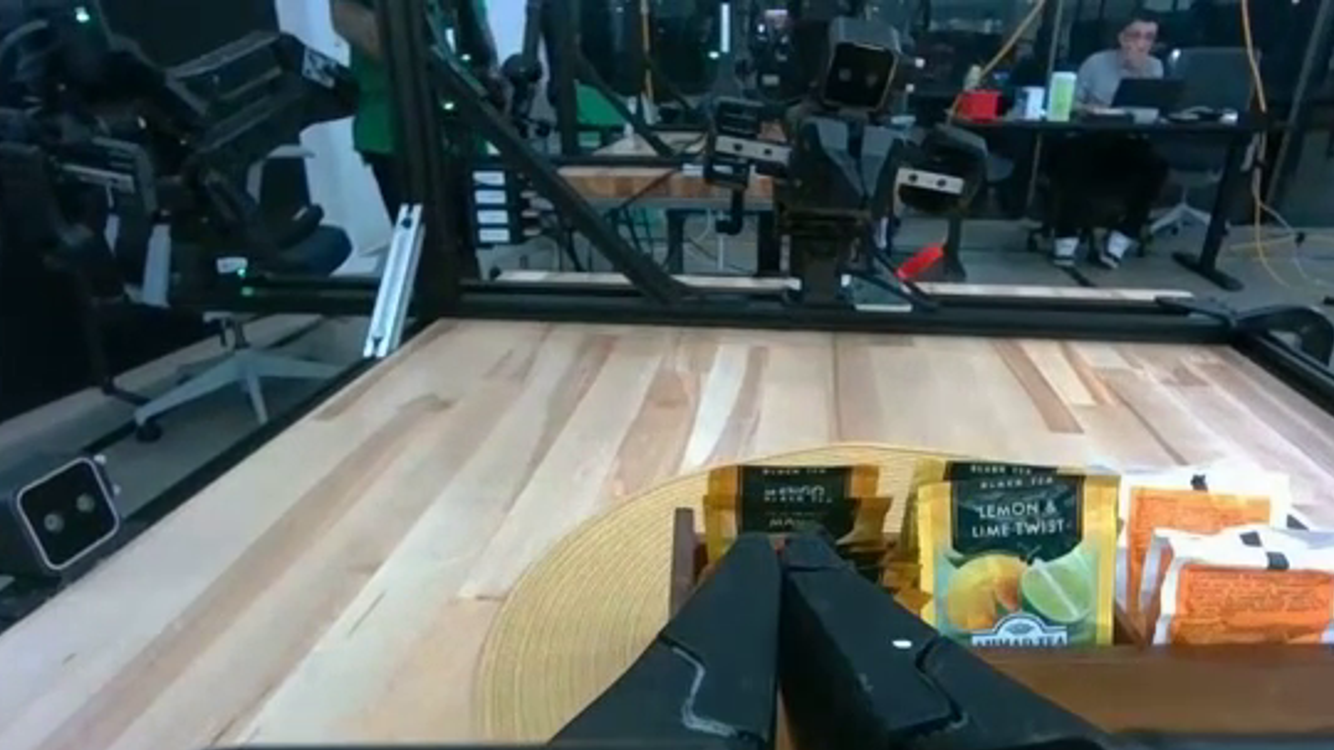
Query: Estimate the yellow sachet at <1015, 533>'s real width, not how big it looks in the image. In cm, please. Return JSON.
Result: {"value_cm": 6.5}
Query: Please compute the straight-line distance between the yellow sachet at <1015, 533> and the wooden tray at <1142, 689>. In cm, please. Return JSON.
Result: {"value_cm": 7.0}
